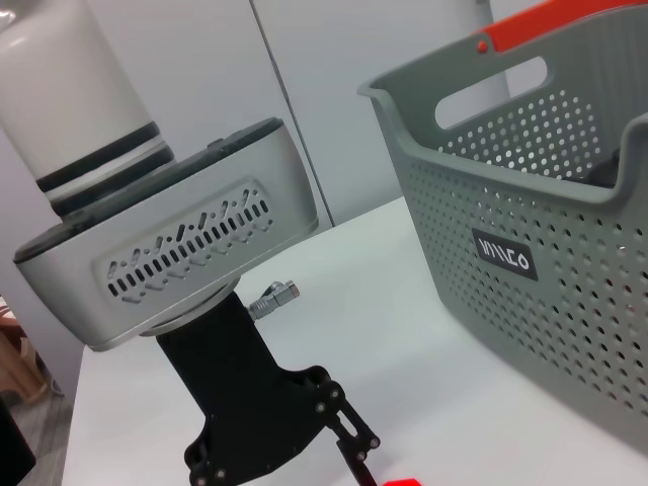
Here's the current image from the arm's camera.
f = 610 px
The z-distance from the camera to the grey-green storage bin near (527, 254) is 0.326 m.
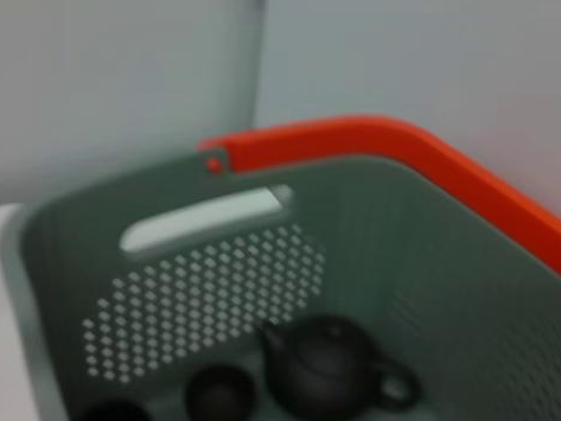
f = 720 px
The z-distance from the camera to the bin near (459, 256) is 0.418 m.
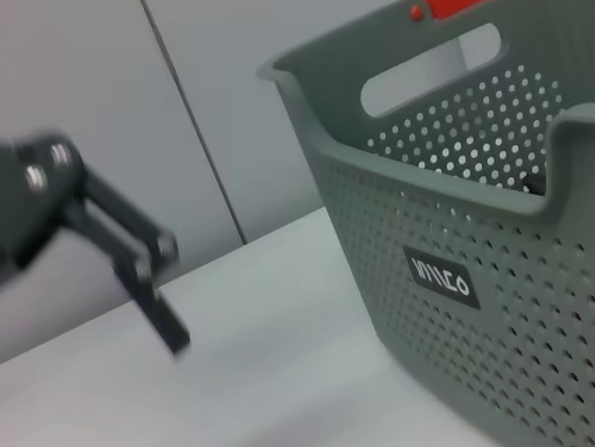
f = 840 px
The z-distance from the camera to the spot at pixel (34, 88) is 0.740 m.
